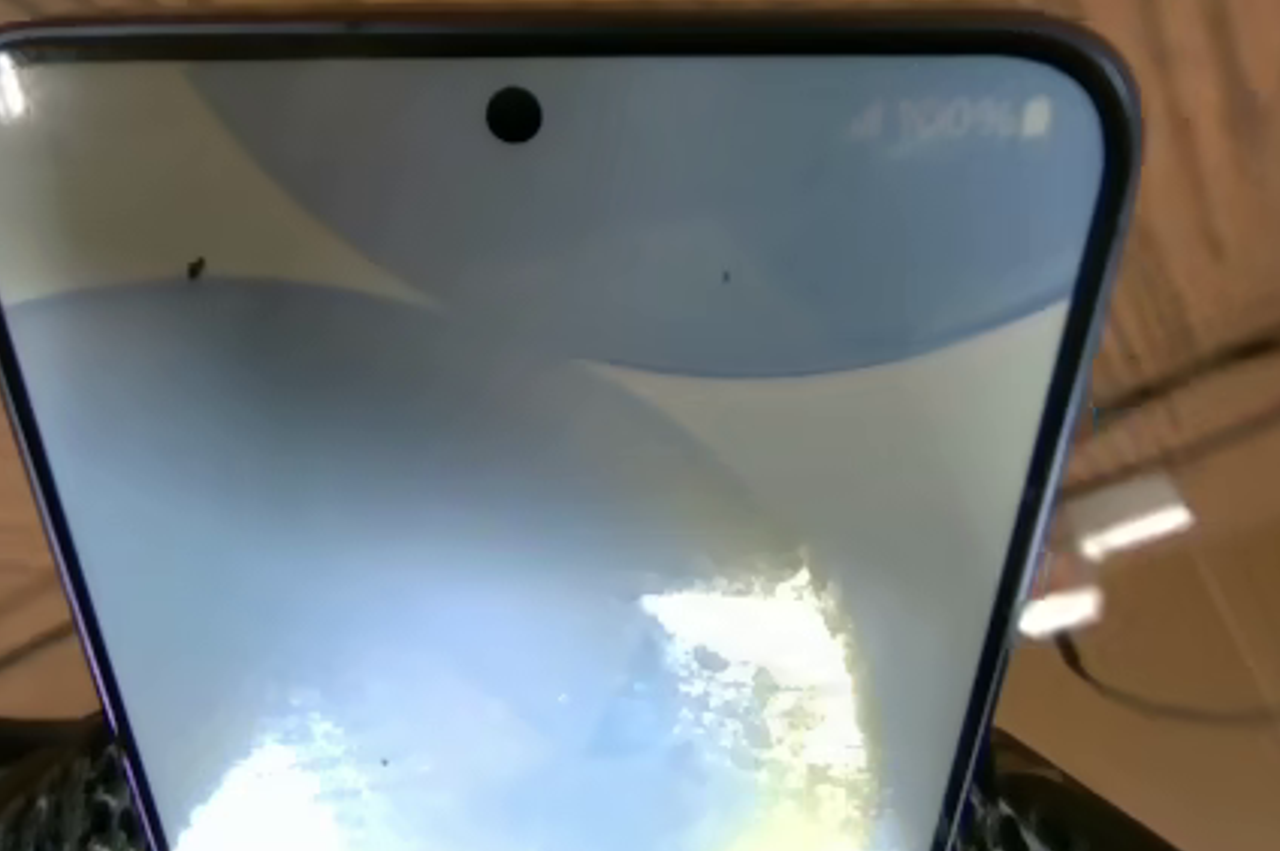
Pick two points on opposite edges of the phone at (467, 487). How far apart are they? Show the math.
Real size ≈ 7.5 cm
Edge pixels: (36, 490), (1051, 484)
Apparent size = sqrt((1051 - 36)^2 + (490 - 484)^2) = 1015 px
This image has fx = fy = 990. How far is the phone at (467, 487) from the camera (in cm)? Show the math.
Depth = focal length * real size / apparent size = 990 * 7.5 / 1015 = 7.3 cm
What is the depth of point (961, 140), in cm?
5.9
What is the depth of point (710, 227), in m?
0.06
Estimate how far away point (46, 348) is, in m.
0.07
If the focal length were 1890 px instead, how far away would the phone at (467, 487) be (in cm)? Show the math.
Depth = focal length * real size / apparent size = 1890 * 7.5 / 1015 = 14.0 cm
